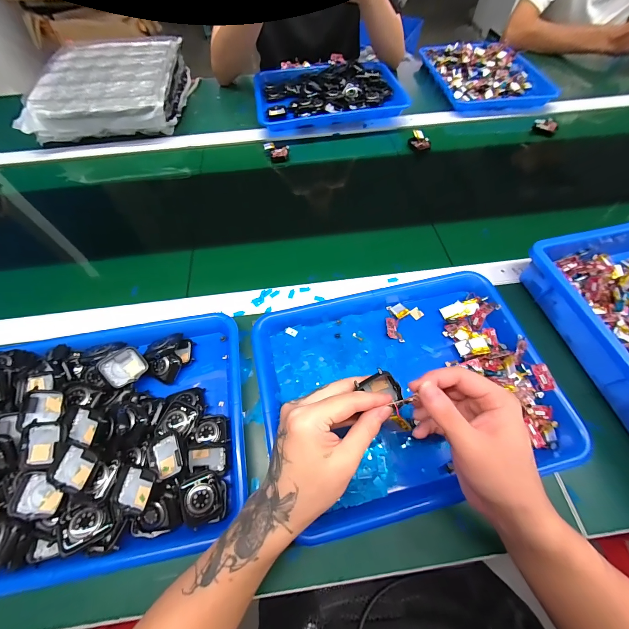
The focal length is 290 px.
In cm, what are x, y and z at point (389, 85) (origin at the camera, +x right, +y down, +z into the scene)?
(17.0, -51.9, 65.5)

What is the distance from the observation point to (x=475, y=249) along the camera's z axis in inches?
67.68

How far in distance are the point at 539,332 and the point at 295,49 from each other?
2.825ft

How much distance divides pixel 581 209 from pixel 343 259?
43.33 inches

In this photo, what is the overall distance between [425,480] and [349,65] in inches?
33.58

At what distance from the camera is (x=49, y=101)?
56.5 cm

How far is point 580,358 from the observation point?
36.1 cm

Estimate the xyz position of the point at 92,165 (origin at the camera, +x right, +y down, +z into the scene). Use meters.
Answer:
(-0.490, -0.328, 0.636)

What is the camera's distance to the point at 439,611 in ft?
1.053

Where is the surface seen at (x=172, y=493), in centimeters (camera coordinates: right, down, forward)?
(-13.7, 17.2, 27.7)

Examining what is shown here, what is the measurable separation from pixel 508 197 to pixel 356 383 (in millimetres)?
1604

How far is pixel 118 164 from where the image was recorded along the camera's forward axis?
64.9 cm

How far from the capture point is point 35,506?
27.1cm

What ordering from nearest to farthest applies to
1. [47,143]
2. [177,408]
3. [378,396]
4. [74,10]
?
[378,396] → [177,408] → [47,143] → [74,10]

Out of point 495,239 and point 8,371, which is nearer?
point 8,371

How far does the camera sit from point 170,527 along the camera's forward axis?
27.6cm

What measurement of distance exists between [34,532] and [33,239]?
72.7 cm

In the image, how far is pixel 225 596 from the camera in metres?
0.211

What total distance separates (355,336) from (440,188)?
1624 millimetres

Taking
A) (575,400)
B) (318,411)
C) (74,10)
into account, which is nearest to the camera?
(318,411)

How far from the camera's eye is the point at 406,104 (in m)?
0.605

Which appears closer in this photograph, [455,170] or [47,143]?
[47,143]

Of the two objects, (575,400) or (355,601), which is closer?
(355,601)
